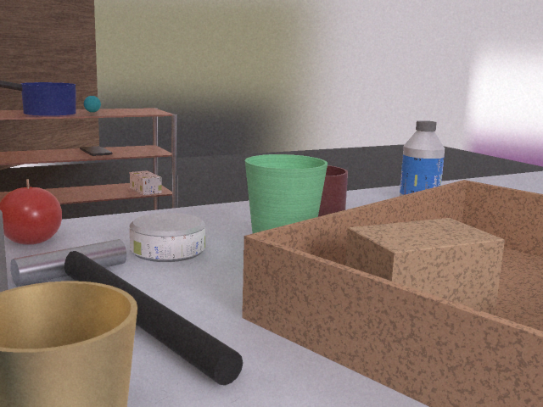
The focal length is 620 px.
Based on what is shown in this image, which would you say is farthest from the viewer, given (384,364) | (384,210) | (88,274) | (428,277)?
(384,210)

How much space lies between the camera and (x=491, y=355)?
1.227 ft

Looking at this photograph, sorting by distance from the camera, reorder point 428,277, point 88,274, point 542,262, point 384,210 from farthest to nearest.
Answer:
1. point 542,262
2. point 384,210
3. point 88,274
4. point 428,277

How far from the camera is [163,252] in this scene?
661mm

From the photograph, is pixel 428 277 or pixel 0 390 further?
pixel 428 277

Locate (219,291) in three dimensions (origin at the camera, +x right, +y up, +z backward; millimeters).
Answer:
(-50, -85, -594)

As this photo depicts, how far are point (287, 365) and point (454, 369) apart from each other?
0.125 meters

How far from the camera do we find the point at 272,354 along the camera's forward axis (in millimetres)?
476

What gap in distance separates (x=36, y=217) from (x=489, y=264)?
0.474m

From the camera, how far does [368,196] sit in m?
1.005

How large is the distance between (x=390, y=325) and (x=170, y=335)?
0.163 metres

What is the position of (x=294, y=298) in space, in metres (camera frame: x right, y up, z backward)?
(0.018, -0.075, -0.487)

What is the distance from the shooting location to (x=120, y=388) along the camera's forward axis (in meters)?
0.289

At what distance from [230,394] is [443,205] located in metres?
0.419

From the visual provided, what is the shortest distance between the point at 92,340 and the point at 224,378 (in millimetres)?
177

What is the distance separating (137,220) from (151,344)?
0.237 m

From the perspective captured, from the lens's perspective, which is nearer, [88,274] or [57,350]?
[57,350]

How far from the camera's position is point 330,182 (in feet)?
2.514

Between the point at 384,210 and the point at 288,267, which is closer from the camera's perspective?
the point at 288,267

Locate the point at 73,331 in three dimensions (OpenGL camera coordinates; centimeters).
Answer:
(-10.6, -6.9, -33.1)

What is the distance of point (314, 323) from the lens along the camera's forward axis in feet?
1.562

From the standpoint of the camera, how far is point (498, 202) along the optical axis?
747 mm

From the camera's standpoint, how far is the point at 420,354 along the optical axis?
1.347 feet
